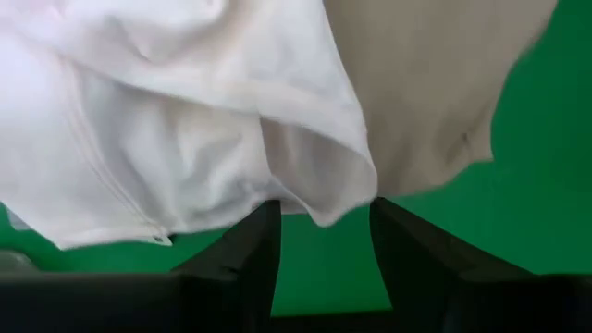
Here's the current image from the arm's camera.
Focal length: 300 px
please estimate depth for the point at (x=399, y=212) The depth is 9.2 cm.
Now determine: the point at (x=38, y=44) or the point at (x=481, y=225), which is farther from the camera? That would be the point at (x=481, y=225).
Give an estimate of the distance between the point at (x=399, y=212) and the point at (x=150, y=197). I get 8.7 cm.
